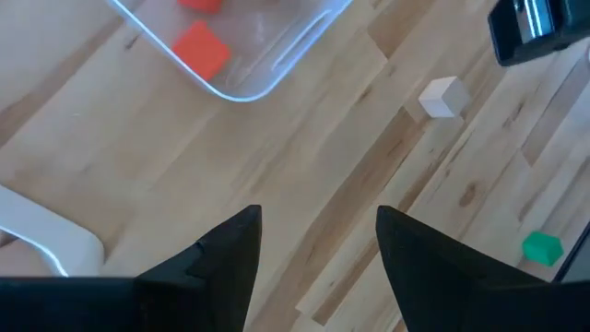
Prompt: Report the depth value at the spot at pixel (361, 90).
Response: Measured from the camera, the spot at pixel (361, 90) is 291mm away.

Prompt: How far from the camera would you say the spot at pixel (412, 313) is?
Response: The camera depth at the spot at pixel (412, 313) is 84mm.

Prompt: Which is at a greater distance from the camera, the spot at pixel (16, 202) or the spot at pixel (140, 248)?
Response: Seen from the camera, of the spot at pixel (16, 202) and the spot at pixel (140, 248) the further one is the spot at pixel (140, 248).

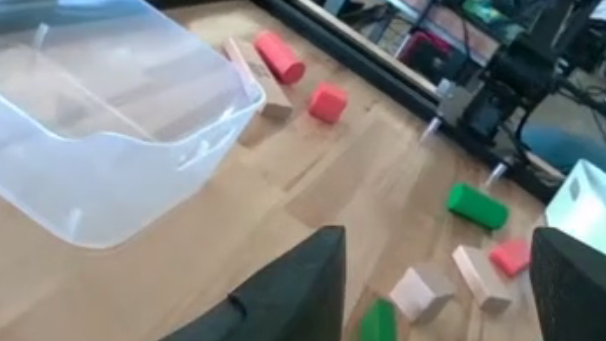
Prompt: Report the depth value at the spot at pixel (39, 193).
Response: Measured from the camera, the spot at pixel (39, 193) is 316mm away.

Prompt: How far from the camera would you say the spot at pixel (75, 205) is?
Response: The camera depth at the spot at pixel (75, 205) is 311mm.

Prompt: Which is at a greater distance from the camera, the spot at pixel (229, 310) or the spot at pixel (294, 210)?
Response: Seen from the camera, of the spot at pixel (229, 310) and the spot at pixel (294, 210) the further one is the spot at pixel (294, 210).

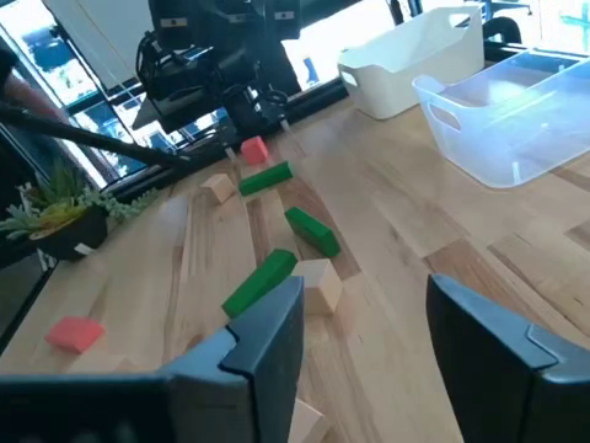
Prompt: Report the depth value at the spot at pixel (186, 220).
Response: Measured from the camera, the spot at pixel (186, 220) is 570mm away.

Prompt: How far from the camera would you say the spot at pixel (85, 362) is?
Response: The camera depth at the spot at pixel (85, 362) is 374mm.

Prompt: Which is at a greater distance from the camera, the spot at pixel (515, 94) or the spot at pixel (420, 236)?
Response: Seen from the camera, of the spot at pixel (515, 94) and the spot at pixel (420, 236) the further one is the spot at pixel (420, 236).

